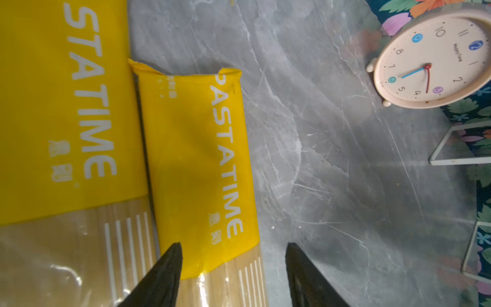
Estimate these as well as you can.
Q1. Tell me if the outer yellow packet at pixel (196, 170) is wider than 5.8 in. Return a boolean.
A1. false

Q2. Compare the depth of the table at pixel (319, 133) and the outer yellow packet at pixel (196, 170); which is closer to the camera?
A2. the outer yellow packet

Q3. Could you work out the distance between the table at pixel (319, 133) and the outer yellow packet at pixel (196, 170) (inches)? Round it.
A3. 7 in

